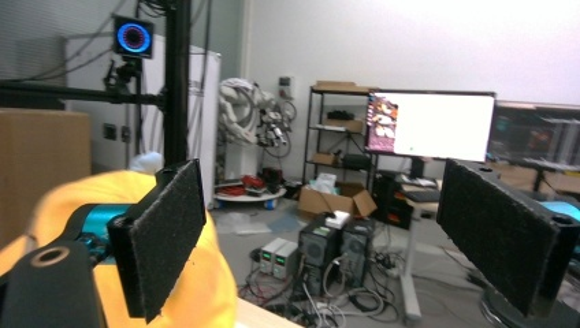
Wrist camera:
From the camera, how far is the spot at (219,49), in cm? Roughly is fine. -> 351
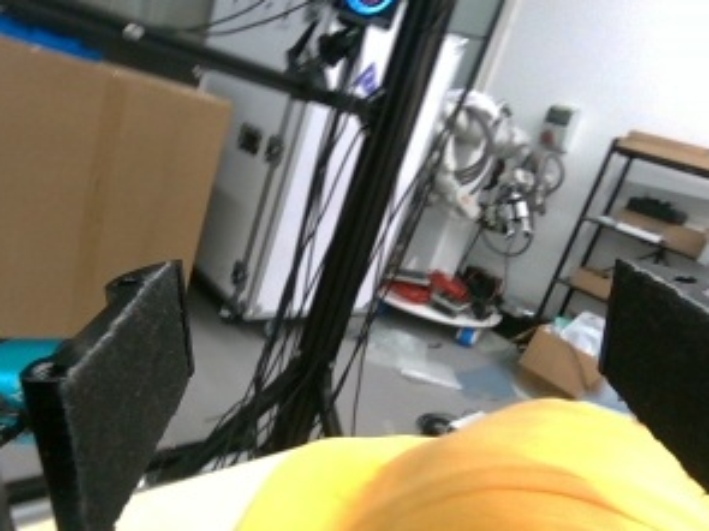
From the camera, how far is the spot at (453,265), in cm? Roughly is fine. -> 323
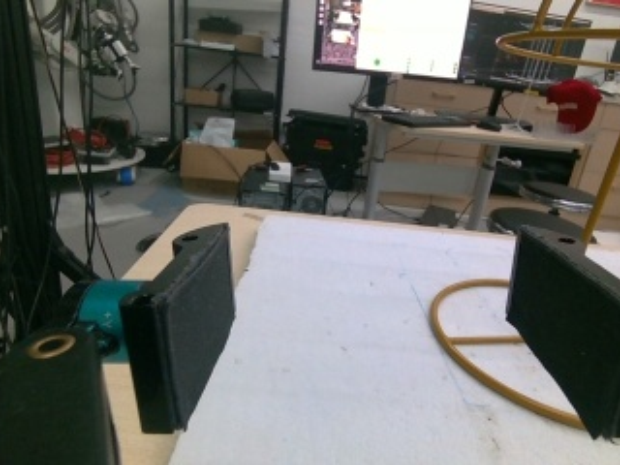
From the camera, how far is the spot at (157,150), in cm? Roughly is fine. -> 310
